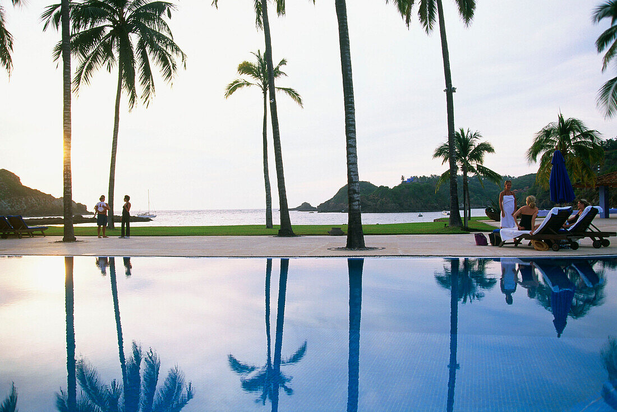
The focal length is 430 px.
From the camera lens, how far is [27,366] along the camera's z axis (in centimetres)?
338

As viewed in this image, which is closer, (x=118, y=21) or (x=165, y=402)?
(x=165, y=402)

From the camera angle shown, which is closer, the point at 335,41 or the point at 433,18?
the point at 335,41

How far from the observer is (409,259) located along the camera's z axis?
9375 millimetres

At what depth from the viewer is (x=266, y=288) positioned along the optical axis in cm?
659

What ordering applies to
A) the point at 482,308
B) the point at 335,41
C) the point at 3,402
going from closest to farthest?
the point at 3,402 < the point at 482,308 < the point at 335,41

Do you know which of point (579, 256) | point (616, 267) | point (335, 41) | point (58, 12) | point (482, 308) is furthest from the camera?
point (58, 12)

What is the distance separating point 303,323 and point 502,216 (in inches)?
389

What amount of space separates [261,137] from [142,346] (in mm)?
27452

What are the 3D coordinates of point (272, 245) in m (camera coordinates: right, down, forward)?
(-1.10, 1.23, 13.18)

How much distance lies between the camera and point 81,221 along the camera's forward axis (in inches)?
1885

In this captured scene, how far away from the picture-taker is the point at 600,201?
31938 mm

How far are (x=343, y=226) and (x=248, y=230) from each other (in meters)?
5.52

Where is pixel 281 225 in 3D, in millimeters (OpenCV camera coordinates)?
(-1087, 801, 17469)

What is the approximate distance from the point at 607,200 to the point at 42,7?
36.7 m

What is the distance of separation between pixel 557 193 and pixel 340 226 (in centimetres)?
1164

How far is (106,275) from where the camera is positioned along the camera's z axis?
26.3 feet

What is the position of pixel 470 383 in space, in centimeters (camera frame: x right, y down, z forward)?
(110, 120, 290)

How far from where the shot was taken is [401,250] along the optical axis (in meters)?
11.0

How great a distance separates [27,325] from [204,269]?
154 inches

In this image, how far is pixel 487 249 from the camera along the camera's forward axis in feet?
36.5

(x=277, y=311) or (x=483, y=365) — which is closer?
(x=483, y=365)

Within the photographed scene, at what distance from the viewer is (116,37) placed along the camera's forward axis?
73.0ft
